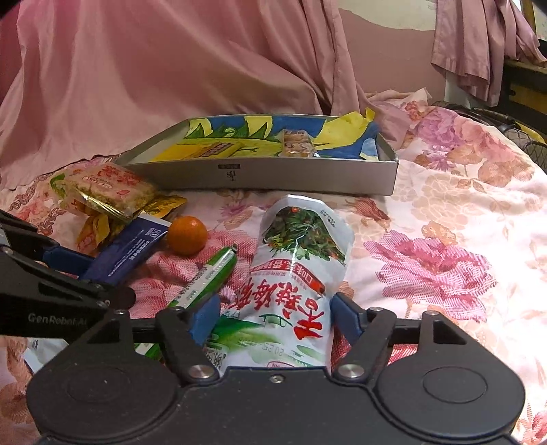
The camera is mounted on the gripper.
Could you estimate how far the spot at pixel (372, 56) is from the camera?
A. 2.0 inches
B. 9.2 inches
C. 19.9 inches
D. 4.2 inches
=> C
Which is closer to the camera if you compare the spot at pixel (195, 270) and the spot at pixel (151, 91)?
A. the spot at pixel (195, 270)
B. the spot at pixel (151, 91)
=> A
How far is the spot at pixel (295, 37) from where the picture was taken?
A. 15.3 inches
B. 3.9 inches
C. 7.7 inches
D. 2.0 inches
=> A
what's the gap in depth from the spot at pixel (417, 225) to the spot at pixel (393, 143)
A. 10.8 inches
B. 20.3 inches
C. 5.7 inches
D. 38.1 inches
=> C
